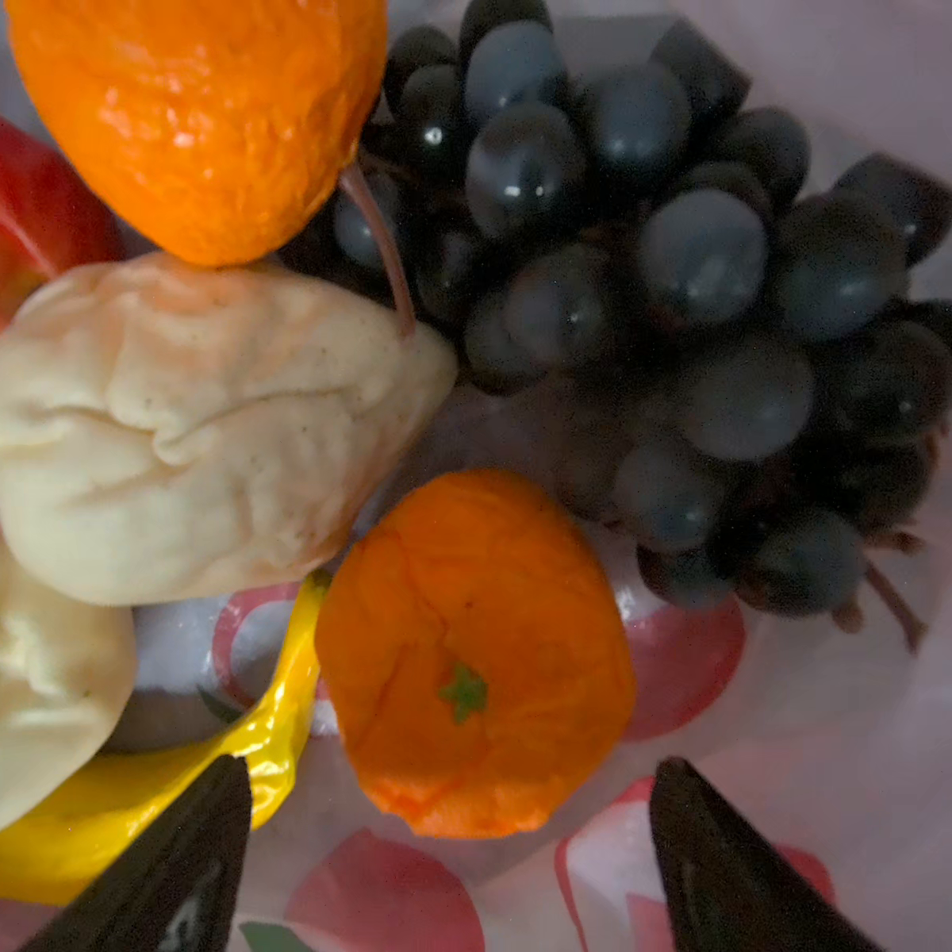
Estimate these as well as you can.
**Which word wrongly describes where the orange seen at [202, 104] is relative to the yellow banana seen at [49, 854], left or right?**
Left.

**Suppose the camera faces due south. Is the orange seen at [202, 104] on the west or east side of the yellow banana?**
West.

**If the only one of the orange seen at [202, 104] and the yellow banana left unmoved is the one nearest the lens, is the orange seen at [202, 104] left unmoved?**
Yes.

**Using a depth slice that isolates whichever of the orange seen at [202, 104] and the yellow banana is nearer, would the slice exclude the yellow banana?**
Yes.

